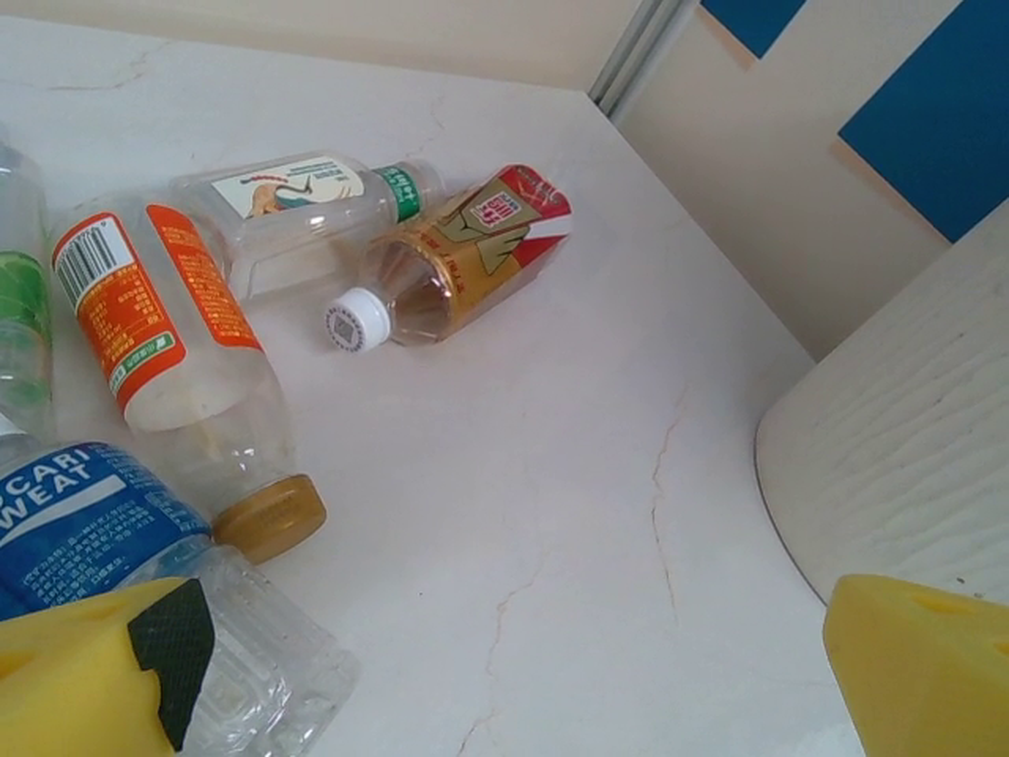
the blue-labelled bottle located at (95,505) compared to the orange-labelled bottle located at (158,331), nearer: blue-labelled bottle
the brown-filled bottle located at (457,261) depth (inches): 13
